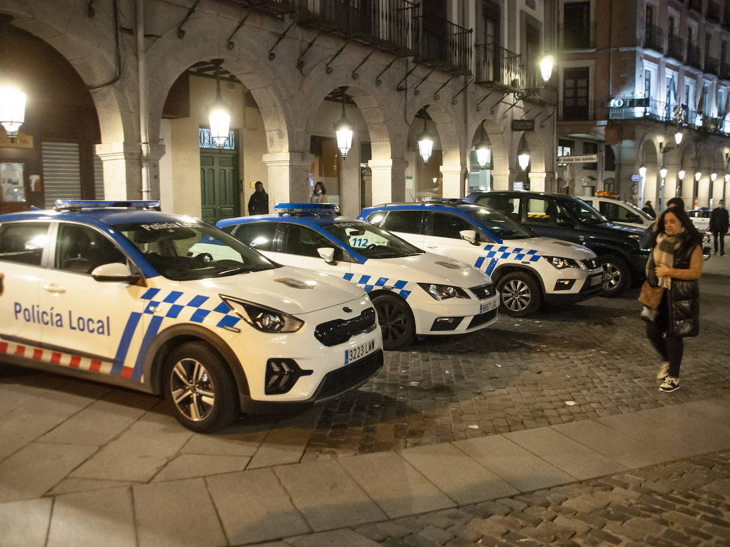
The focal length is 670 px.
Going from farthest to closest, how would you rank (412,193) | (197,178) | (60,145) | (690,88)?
(690,88)
(412,193)
(197,178)
(60,145)

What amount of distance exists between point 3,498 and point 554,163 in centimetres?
2352

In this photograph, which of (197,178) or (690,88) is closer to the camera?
(197,178)

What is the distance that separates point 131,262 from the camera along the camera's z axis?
5.04 m

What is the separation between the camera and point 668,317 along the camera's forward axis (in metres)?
5.89

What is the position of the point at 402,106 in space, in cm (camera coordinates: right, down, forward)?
(92, -408, 1624)

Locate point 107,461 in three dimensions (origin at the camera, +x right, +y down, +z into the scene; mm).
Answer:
(-1686, 1234, 4350)

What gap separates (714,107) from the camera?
46.7m

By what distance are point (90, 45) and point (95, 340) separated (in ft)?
19.9

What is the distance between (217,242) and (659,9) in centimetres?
3890

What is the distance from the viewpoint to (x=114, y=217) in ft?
17.8

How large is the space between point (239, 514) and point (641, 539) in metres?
2.14

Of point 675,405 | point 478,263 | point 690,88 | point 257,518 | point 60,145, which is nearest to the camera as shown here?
point 257,518

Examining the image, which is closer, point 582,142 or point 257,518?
point 257,518

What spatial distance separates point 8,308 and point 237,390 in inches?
89.9

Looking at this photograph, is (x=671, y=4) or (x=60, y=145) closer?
(x=60, y=145)

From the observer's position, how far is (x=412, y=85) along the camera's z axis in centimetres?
1654

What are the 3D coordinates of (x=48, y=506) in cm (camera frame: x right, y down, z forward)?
(-178, 131, 373)

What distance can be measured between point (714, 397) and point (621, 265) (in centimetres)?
599

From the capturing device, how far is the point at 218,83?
1064cm

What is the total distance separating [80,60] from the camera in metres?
9.70

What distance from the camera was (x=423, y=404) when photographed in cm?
565

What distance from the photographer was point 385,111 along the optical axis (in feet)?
51.2
